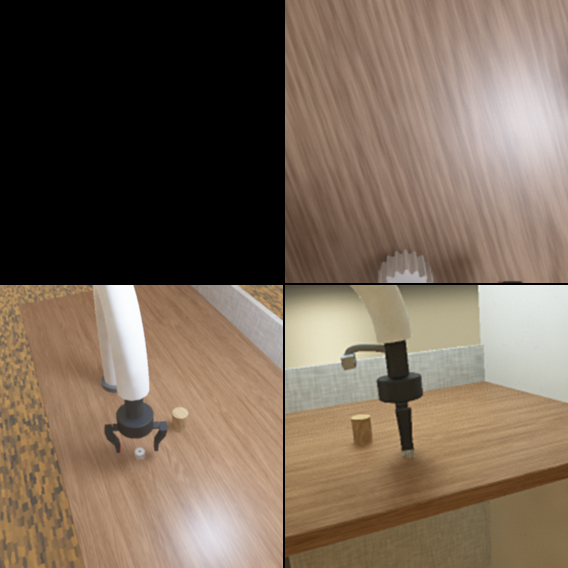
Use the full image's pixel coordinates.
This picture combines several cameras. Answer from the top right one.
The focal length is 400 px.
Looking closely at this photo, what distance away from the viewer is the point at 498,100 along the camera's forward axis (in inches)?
7.26

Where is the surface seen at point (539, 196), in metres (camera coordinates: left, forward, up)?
(-0.054, 0.192, -0.026)

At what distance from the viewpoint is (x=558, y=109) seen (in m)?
0.187

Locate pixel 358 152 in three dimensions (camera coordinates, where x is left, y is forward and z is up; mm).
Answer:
(31, 182, -5)

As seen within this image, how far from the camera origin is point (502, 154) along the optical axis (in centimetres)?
18.8

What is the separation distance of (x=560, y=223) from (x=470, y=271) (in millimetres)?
49

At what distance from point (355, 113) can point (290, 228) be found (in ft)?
0.206

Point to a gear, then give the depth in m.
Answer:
[403,279], 0.170 m

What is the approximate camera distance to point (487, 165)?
0.188 meters

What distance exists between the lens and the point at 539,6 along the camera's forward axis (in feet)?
0.590

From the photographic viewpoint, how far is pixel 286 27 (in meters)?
0.172

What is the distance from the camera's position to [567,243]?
0.646 ft

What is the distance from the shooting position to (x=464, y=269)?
7.65 inches

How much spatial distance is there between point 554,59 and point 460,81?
1.71 inches
